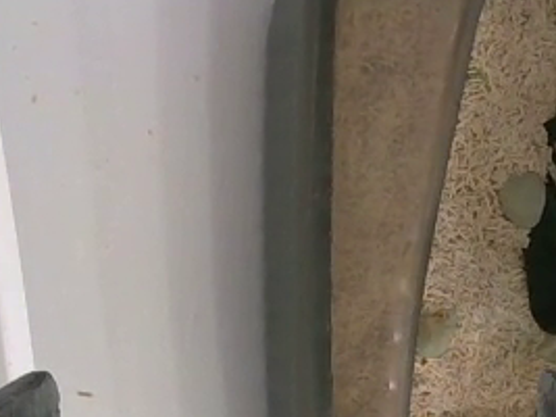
- measured depth of the spot at (x=53, y=347): 12 inches
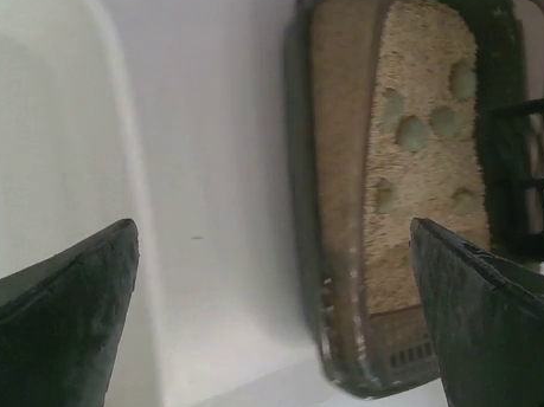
- measured depth of the spot at (x=5, y=130): 11 inches
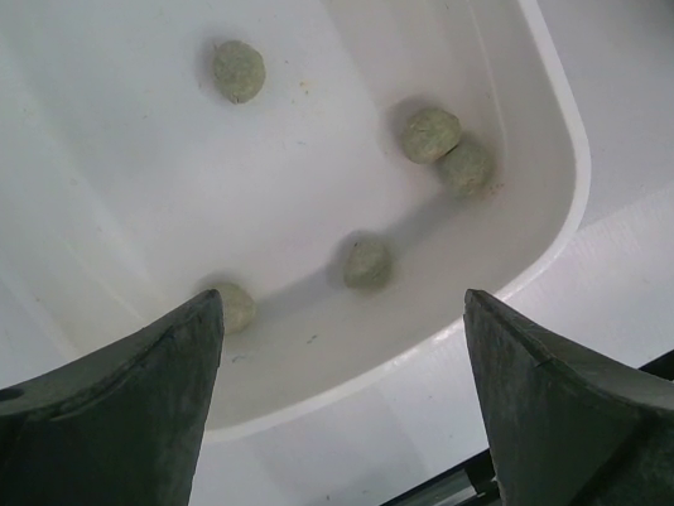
- measured depth of the spot at (x=290, y=152): 12 inches
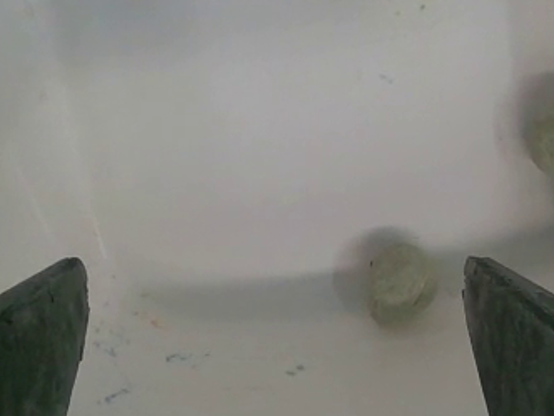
- measured depth of the spot at (x=511, y=4): 10 inches
